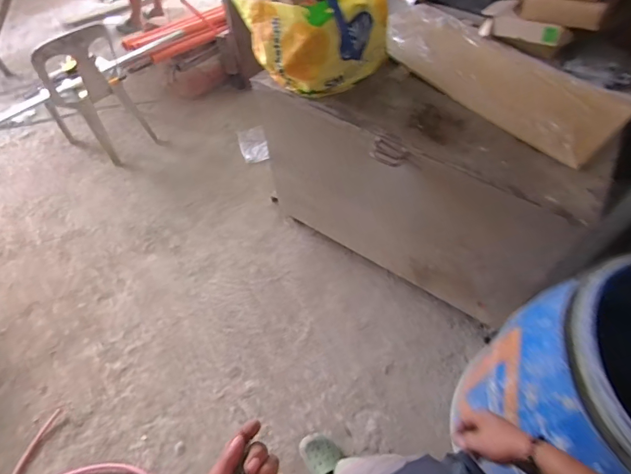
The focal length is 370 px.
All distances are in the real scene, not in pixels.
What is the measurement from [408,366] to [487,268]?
52.4cm

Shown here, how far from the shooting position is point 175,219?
6.690 feet

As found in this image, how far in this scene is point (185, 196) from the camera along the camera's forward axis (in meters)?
2.072

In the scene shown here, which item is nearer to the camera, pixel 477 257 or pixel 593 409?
pixel 593 409

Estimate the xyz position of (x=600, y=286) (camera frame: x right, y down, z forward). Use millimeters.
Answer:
(502, 88, 610)

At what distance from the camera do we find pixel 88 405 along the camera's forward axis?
1.522 m

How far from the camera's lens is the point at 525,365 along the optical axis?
736 millimetres

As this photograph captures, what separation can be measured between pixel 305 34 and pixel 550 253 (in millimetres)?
981

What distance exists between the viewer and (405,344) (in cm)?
156.5

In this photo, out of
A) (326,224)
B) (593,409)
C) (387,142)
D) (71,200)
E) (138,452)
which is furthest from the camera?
(71,200)

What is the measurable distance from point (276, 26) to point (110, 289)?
1.409 m

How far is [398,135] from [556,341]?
2.392 ft

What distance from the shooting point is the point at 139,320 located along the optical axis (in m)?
1.735

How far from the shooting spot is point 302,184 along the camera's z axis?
1695 millimetres

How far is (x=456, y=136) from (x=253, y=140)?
1.512 metres

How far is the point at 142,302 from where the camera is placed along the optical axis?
1779mm

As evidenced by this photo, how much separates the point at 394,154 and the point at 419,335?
0.870m

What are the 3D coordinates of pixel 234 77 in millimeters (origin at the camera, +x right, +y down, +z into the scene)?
(-532, -1067, 2445)

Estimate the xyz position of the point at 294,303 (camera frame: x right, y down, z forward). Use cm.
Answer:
(-8.9, 30.0, 170.8)

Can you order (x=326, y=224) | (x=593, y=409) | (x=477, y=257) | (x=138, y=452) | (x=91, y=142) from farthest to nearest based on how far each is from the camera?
(x=91, y=142)
(x=326, y=224)
(x=138, y=452)
(x=477, y=257)
(x=593, y=409)

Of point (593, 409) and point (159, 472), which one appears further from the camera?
point (159, 472)

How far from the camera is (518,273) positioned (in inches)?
47.02

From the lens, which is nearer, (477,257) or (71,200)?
(477,257)
